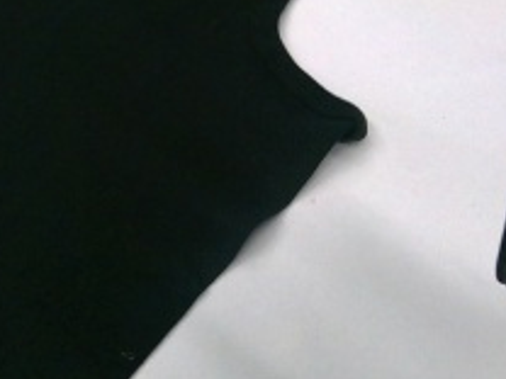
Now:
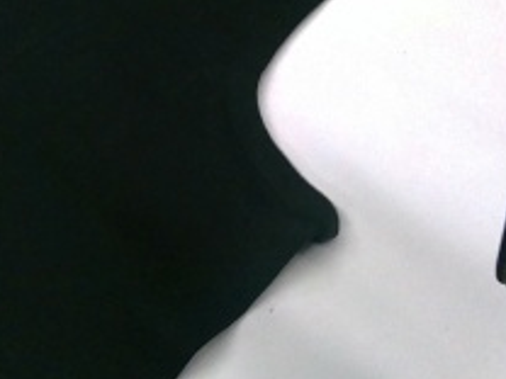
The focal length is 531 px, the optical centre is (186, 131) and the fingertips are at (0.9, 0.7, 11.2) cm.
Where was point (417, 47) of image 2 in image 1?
out of view
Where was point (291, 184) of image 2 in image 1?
[318, 97]
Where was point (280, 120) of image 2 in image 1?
[303, 49]
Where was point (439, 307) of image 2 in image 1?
[463, 188]
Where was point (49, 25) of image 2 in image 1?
out of view
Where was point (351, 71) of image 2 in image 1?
[361, 9]
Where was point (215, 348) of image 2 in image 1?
[266, 232]
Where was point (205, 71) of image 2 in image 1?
[228, 16]
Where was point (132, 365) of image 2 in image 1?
[191, 250]
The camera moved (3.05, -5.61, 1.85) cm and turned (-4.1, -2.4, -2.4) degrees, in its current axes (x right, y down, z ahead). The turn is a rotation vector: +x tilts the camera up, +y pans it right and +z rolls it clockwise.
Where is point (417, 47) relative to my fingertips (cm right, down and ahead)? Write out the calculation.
Match in image 1: out of view, so can't triangulate
Estimated depth ≈ 28.7 cm
Right of the camera = (x - centre x) · depth / focal length = (417 - 186) · 28.7 / 531 = 12.5 cm
Down from the camera = (y - centre y) · depth / focal length = (47 - 131) · 28.7 / 531 = -4.5 cm
From the fingertips = (right, down, depth) - fingertips = (12.5, -4.5, 28.7) - (0.9, 0.7, 11.2) = (11.6, -5.2, 17.5) cm
Between the fingers? no
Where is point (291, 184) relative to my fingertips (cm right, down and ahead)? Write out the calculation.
Match in image 1: (318, 97)
Lens distortion: small
Without the rotation = (318, 97) rotated by (4.1, 2.4, 2.4) degrees = (345, 64)
Disparity in y = 64 - 184 = -120 px
Pixels from centre = 64 - 131 = -67 px
Depth = (focal length · move down - pixels from centre · move ahead) / disparity = (531 · (-5.61) - (-67) · 1.85) / (-120) = (-2978.91 - (-123.95)) / (-120) = -2854.96 / (-120) = 23.8 cm
Right of the camera = (x - centre x) · depth / focal length = (291 - 186) · 23.8 / 531 = 4.7 cm
Down from the camera = (y - centre y) · depth / focal length = (184 - 131) · 23.8 / 531 = 2.4 cm
From the fingertips = (right, down, depth) - fingertips = (4.7, 2.4, 23.8) - (0.9, 0.7, 11.2) = (3.8, 1.7, 12.6) cm
Between the fingers? no
